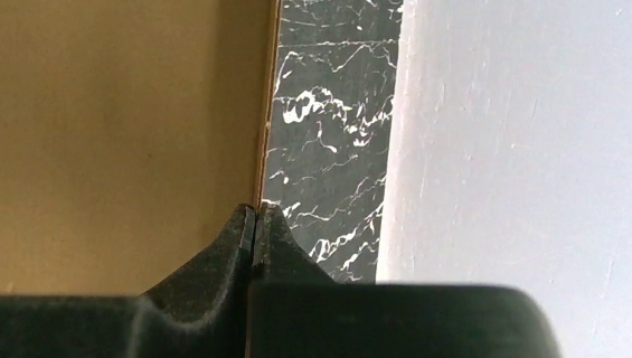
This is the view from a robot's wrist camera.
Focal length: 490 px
**Is the spot at pixel (237,194) at a shallower depth than the spot at pixel (539,172)? Answer in JSON.**
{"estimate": true}

**Work out which of the spot at pixel (596,260) and the spot at pixel (517,341) is closer to the camera. Answer in JSON.**
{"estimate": "spot at pixel (517,341)"}

**What's the distance from my viewpoint to the spot at pixel (77,179), in inches? Roughly is fine. Answer in JSON.**
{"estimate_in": 7}

**Give me the depth of the spot at pixel (225,194). Measure in inches. Roughly is fine. Answer in JSON.**
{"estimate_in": 7}

**How far back from the lens is the spot at pixel (180,226), in inches? Roughly is fine. Answer in JSON.**
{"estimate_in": 7}

**Give an estimate of the distance between the spot at pixel (237,194) and the spot at pixel (180,226). Measure in inches. Roughly is fine. Answer in JSON.**
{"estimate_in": 1}

**how far away is the spot at pixel (539,172) from the spot at pixel (596,260)
Measure in inches. Roughly is fine. Answer in JSON.**
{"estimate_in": 4}

